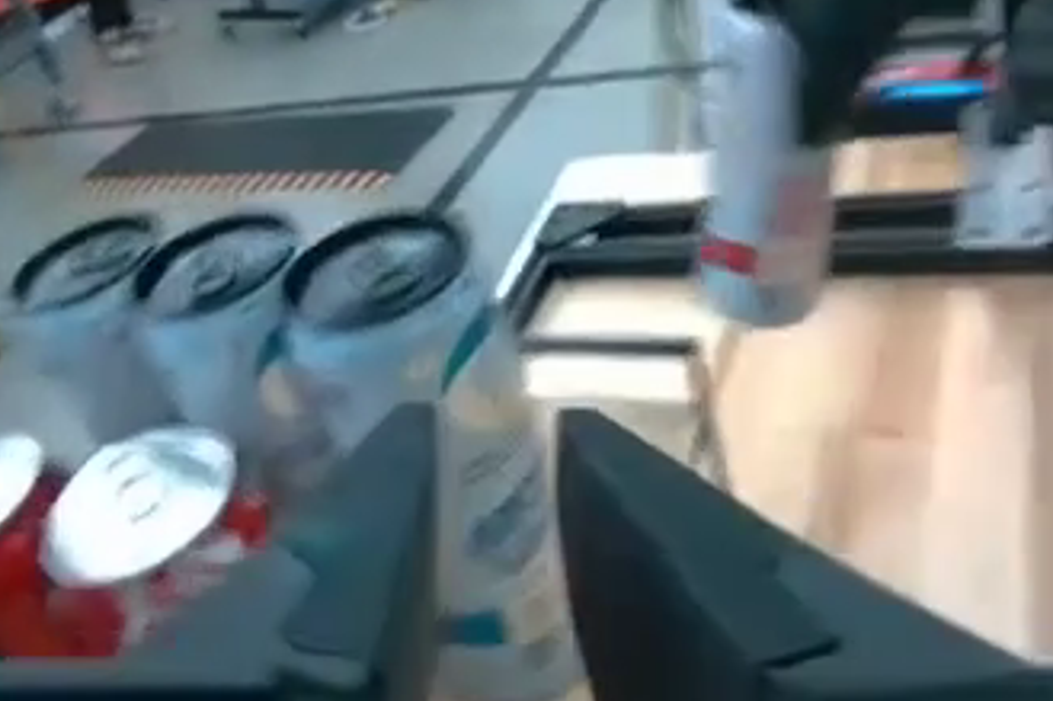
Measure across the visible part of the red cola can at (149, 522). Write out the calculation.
Real size ~ 5.6 cm
Endpoints: (53, 596), (234, 459)
Size in the image = sqrt((234 - 53)**2 + (596 - 459)**2) = 227 px
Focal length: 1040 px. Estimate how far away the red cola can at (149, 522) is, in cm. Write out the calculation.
Distance from the camera = focal length * real size / size in the image = 1040 * 5.6 / 227 = 25.7 cm
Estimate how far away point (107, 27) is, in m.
4.95
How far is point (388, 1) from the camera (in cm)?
414.8
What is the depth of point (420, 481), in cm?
8.5
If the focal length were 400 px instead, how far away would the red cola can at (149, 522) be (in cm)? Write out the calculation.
Distance from the camera = focal length * real size / size in the image = 400 * 5.6 / 227 = 9.9 cm
